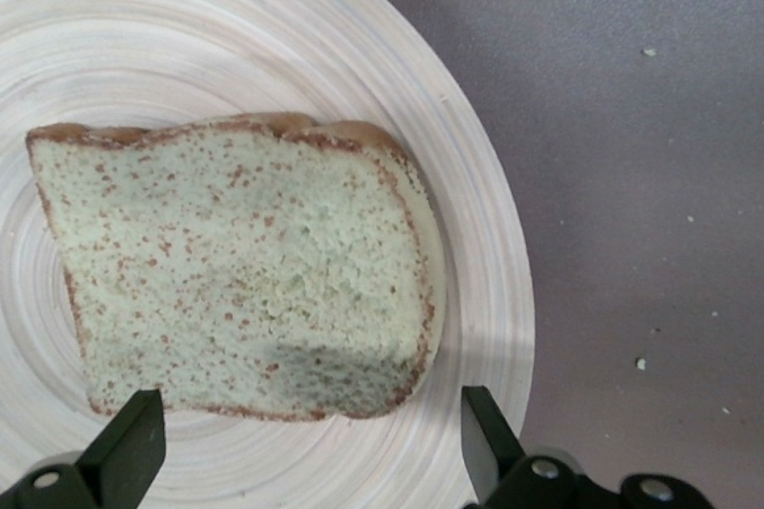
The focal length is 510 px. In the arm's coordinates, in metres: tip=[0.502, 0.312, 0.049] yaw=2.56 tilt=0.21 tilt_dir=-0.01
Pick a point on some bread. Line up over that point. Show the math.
Bread: at (245, 270)
Spot straight below the gripper: (319, 380)
Offset right in the picture ~ -0.024 m
Offset up in the picture ~ 0.039 m
Picture right, in the arm's axes = (cos(yaw), sin(yaw)) = (cos(2.56), sin(2.56)) = (-0.836, 0.549)
Picture up, in the arm's axes = (-sin(yaw), cos(yaw)) = (-0.549, -0.836)
Move = offset right * picture right + offset up * picture up = -0.024 * (-0.836, 0.549) + 0.039 * (-0.549, -0.836) = (-0.001, -0.046) m
Target = tip + move = (0.502, 0.312) + (-0.001, -0.046) = (0.501, 0.266) m
Length of the move = sqrt((-0.001)**2 + (-0.046)**2) = 0.046 m
Already lined up (within 0.02 m)? 0.046 >= 0.02, so no
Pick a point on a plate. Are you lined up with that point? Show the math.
Plate: at (186, 12)
Spot straight below the gripper: (319, 380)
Offset right in the picture ~ -0.043 m
Offset up in the picture ~ 0.122 m
Picture right, in the arm's axes = (cos(yaw), sin(yaw)) = (cos(2.56), sin(2.56)) = (-0.836, 0.549)
Picture up, in the arm's axes = (-sin(yaw), cos(yaw)) = (-0.549, -0.836)
Move = offset right * picture right + offset up * picture up = -0.043 * (-0.836, 0.549) + 0.122 * (-0.549, -0.836) = (-0.031, -0.126) m
Target = tip + move = (0.502, 0.312) + (-0.031, -0.126) = (0.471, 0.186) m
Length of the move = sqrt((-0.031)**2 + (-0.126)**2) = 0.130 m
Lined up (within 0.02 m)? 0.130 >= 0.02, so no
